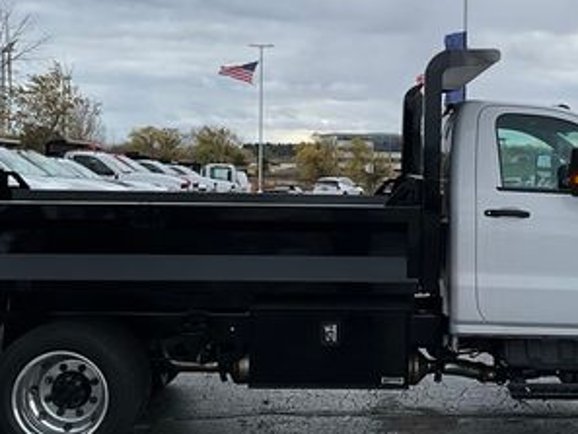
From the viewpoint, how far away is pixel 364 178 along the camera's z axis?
54630 millimetres

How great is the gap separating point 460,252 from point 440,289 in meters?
0.33

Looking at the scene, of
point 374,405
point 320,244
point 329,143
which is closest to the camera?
point 320,244

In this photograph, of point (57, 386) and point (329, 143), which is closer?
point (57, 386)

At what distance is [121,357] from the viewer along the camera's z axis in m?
5.56

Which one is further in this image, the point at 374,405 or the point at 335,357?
the point at 374,405

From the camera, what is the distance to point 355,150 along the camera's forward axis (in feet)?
194

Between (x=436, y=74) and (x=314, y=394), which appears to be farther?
(x=314, y=394)

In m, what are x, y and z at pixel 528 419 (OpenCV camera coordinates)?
(1.67, 1.41, 6.57)

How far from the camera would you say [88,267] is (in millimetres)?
5580

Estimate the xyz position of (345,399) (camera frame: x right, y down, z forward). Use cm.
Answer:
(43, 137, 720)

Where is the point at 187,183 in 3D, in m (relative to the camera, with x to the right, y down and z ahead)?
(-2.63, -0.88, 25.56)

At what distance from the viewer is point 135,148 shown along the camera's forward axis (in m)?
71.3

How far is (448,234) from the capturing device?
18.4 feet

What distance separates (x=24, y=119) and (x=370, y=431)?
36890 mm

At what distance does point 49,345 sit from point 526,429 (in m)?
3.11

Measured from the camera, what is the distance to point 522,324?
553cm

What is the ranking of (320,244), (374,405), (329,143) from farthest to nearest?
(329,143) → (374,405) → (320,244)

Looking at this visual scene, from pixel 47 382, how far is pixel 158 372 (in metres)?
0.96

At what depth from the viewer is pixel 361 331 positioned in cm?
548

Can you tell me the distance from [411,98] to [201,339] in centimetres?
242

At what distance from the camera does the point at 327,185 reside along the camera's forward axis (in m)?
35.6

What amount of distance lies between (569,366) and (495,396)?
177 cm
